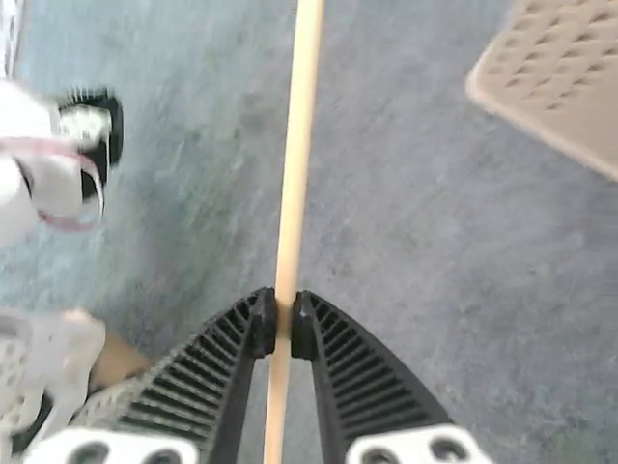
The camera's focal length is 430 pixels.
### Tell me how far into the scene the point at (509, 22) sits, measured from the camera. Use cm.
23.6 cm.

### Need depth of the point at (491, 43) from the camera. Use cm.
33.5 cm.

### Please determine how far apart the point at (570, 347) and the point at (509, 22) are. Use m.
0.207 m.

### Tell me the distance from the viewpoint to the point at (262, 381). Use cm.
29.7 cm.

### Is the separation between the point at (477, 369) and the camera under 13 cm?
No.

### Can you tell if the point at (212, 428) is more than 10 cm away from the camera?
No.

